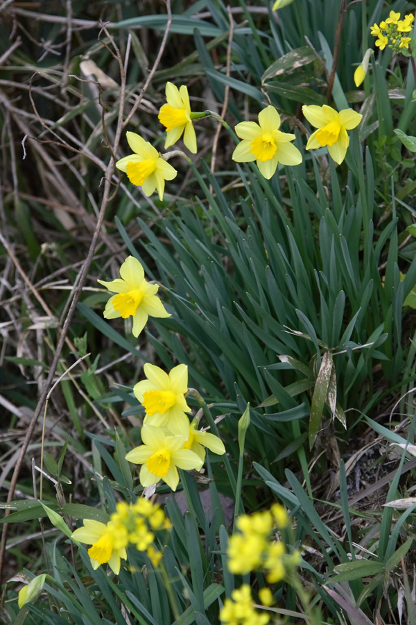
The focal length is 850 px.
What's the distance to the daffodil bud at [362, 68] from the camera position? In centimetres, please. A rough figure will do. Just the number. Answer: 88
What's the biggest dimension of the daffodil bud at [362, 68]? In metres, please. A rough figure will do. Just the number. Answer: 0.04
